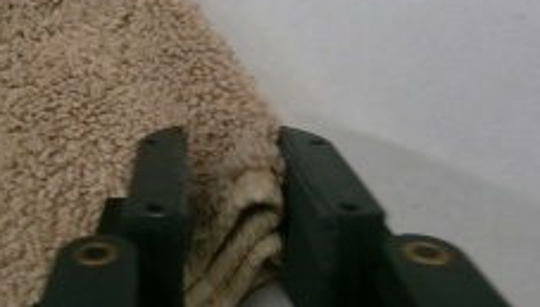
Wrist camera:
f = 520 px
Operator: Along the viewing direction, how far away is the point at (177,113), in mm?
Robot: 106mm.
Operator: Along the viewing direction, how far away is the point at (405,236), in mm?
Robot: 74mm.
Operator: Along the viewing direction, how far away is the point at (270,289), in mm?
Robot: 91mm.
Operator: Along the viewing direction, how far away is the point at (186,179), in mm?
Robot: 79mm.
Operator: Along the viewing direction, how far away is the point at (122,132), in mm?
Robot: 107mm.
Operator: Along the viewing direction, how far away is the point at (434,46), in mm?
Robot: 127mm.
